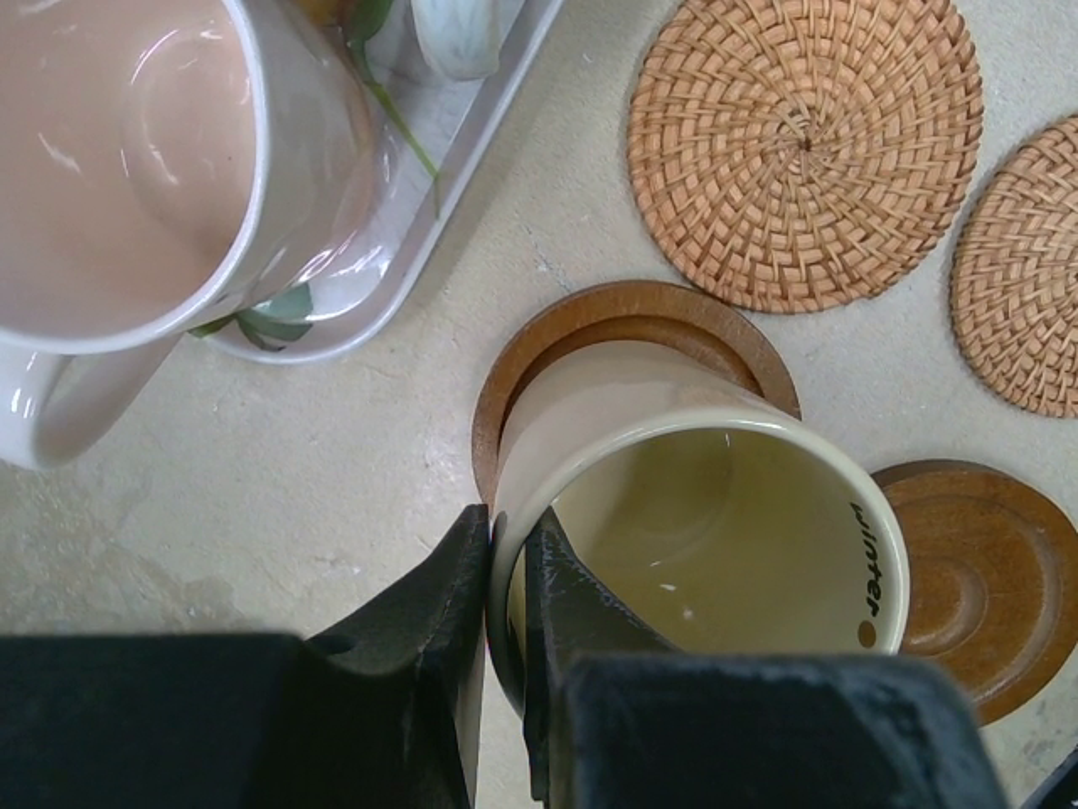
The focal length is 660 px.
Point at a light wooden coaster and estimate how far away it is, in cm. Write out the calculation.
Pixel: (805, 130)
Edge pixels: (629, 156), (976, 156)
Size in pixels = 976 - 629 = 347 px
True size ≈ 10.7 cm
Depth = focal length · true size / size in pixels = 660 · 10.7 / 347 = 20.4 cm
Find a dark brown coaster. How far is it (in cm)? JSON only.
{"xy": [994, 548], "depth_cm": 22.9}
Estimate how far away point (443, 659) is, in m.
0.066
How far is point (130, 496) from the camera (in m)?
0.234
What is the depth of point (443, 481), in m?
0.232
